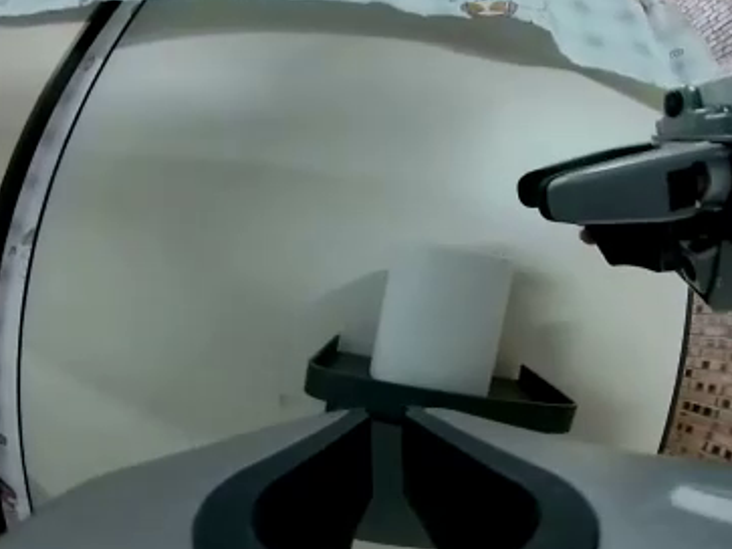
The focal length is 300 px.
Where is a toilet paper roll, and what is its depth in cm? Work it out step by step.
Position in the image: (444, 295)
Edges: (381, 306), (500, 330)
Span in the image = sqrt((500 - 381)**2 + (330 - 306)**2) = 121 px
Actual span ~ 8.0 cm
Depth = focal length * actual span / span in the image = 300 * 8.0 / 121 = 19.8 cm
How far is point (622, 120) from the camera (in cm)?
30.2
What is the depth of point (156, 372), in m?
0.270
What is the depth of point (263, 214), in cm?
28.8
